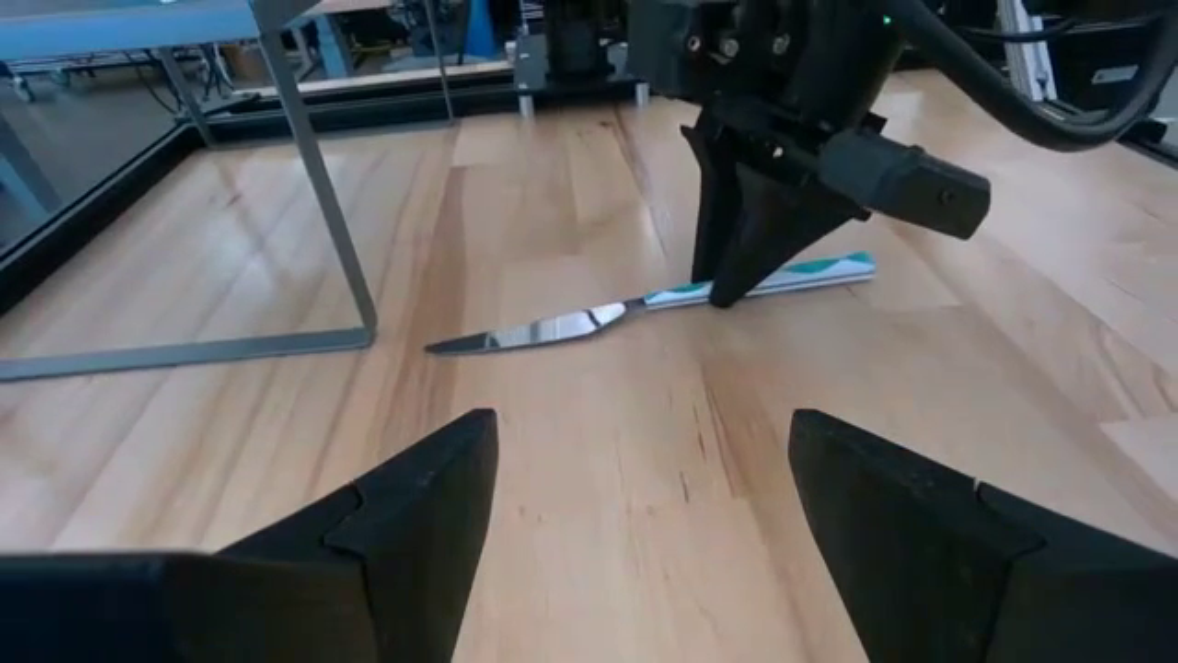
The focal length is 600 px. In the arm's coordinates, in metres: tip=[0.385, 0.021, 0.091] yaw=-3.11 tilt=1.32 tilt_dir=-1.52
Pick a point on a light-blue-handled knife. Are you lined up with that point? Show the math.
Light-blue-handled knife: pixel (843, 269)
Spot straight below the gripper: below the picture
Error right in the picture: about 0.113 m
Error up in the picture: about 0.195 m
Picture right, in the arm's axes = (cos(yaw), sin(yaw)) = (cos(-3.11), sin(-3.11)) = (-1.000, -0.032)
Picture up, in the arm's axes = (-sin(yaw), cos(yaw)) = (0.032, -1.000)
Move = error right * picture right + error up * picture up = 0.113 * (-1.000, -0.032) + 0.195 * (0.032, -1.000) = (-0.107, -0.199) m
Target = tip + move = (0.385, 0.021) + (-0.107, -0.199) = (0.278, -0.178) m
Length of the move = sqrt((-0.107)^2 + (-0.199)^2) = 0.226 m
Lined up (within 0.02 m)? 0.226 >= 0.02, so no
